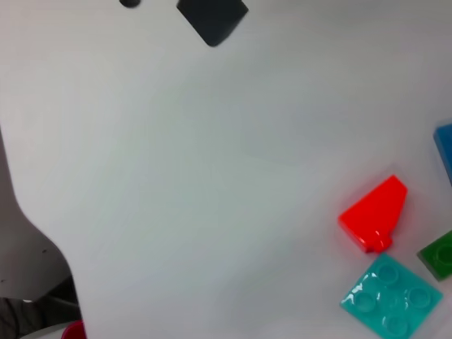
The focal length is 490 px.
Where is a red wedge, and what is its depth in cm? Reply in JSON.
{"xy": [371, 215], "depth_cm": 21.8}
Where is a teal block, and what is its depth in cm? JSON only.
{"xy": [390, 300], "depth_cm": 21.2}
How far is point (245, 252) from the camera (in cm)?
24.2
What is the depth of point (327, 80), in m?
0.253
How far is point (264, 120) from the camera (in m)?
0.257
